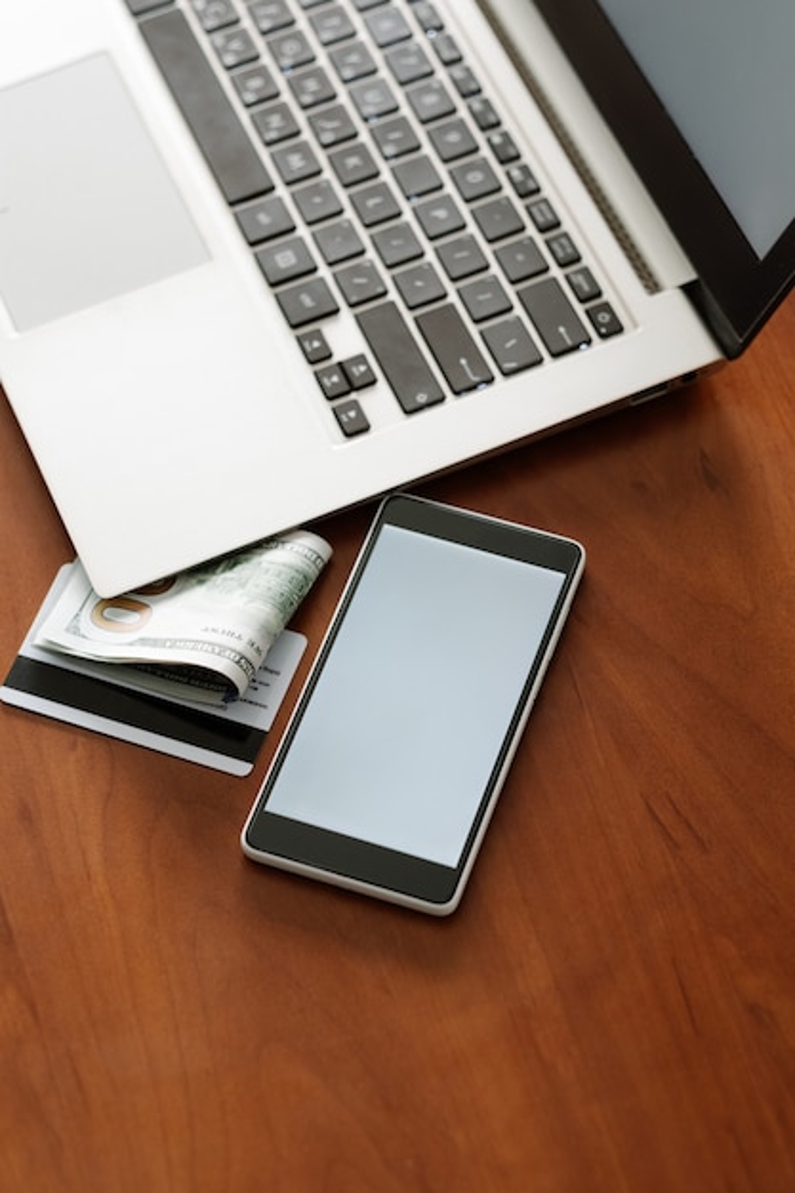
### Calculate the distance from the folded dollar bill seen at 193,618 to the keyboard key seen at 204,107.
19.4 cm

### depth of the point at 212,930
68.8 cm

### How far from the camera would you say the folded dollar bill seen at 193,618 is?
70.0 cm

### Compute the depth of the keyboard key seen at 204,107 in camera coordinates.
76.3 cm

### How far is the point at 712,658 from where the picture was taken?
72.0 cm

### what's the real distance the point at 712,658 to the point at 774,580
3.7 cm

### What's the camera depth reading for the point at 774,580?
73.1 cm

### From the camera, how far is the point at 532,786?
70.3 cm

